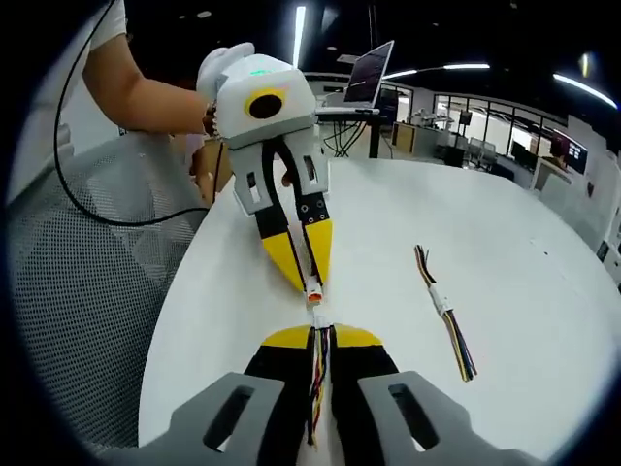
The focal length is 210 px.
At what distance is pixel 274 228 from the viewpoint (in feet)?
0.493

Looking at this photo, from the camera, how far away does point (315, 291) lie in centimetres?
15.1

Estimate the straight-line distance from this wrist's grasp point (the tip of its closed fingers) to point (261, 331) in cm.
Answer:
5.8

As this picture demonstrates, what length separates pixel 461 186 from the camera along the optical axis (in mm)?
438

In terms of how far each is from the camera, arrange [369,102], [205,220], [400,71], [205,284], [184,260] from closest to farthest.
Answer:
[205,284] < [184,260] < [205,220] < [369,102] < [400,71]

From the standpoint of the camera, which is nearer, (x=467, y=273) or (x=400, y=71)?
(x=467, y=273)

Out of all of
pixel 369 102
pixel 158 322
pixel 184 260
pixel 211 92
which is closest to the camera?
pixel 211 92

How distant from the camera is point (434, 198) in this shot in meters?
0.352

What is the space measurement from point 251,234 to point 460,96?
6980mm

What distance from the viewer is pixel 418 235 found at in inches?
9.72

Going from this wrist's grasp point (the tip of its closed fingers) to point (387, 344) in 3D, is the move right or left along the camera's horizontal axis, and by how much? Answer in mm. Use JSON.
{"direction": "right", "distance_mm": 40}

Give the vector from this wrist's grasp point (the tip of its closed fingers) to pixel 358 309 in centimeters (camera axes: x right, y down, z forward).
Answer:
(2.2, 0.3, 3.1)

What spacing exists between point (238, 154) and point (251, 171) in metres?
0.020

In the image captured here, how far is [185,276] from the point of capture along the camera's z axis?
180 mm

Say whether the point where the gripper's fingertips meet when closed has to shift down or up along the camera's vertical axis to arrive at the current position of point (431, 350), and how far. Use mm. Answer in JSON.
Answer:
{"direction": "down", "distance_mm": 31}

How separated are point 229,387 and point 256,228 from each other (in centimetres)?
22.0

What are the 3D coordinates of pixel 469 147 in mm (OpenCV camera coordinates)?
(4008, -2397, 3982)

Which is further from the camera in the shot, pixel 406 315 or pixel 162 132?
pixel 162 132

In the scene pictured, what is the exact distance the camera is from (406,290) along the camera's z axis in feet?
0.568

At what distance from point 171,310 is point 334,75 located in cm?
668.3

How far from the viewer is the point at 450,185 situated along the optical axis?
431mm

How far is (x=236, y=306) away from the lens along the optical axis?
0.157m

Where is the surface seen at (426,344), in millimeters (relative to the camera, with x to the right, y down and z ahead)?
(83, 82, 127)

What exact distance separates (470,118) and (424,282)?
5.084 m

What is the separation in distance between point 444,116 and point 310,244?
19.961ft

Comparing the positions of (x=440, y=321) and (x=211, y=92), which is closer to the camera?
(x=211, y=92)

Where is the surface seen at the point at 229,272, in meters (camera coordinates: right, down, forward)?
(-0.088, 0.035, 0.189)
